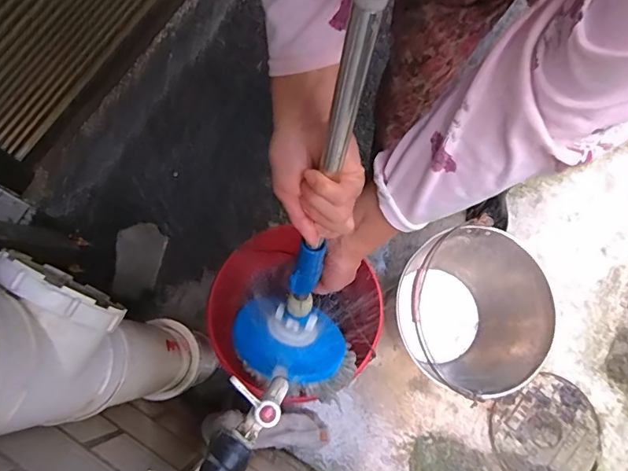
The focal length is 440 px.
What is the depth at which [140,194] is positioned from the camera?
1.180m

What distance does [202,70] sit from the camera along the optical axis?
4.208 feet

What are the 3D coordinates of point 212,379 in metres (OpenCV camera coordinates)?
(-0.232, 0.329, 0.990)

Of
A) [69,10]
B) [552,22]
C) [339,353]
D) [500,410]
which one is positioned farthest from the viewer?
[500,410]

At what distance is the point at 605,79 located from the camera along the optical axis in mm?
258

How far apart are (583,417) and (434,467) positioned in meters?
0.418

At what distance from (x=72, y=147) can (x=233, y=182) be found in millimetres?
451

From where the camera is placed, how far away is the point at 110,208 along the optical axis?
3.793 ft

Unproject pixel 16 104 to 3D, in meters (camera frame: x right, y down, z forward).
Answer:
(-0.710, -0.313, 1.037)

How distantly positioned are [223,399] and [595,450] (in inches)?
37.57

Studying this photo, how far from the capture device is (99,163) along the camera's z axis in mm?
1174

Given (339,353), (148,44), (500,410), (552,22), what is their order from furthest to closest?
(148,44) → (500,410) → (339,353) → (552,22)

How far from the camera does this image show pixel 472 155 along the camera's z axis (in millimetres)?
360

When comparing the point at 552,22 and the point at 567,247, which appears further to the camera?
the point at 567,247

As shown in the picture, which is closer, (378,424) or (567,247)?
(378,424)

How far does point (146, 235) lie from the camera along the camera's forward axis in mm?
1111

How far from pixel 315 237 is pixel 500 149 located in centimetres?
16.9

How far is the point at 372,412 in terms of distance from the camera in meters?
1.101

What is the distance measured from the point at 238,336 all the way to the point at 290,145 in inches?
13.03

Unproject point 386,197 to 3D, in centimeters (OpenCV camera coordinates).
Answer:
(6.9, -3.6, 42.6)

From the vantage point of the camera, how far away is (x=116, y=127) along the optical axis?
121.7 centimetres

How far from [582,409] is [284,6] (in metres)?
1.261

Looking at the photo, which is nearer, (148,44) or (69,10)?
(69,10)
